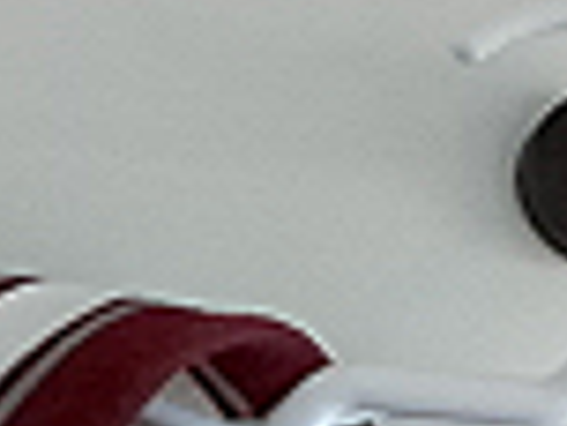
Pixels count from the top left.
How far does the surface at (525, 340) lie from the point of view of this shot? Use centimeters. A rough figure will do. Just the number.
20
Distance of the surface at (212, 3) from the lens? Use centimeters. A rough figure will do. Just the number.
24
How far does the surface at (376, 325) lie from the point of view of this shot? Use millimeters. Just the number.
202
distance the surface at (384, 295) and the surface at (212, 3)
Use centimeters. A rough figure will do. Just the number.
12
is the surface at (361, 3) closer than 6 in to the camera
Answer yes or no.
no
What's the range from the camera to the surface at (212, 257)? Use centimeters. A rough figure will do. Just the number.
21
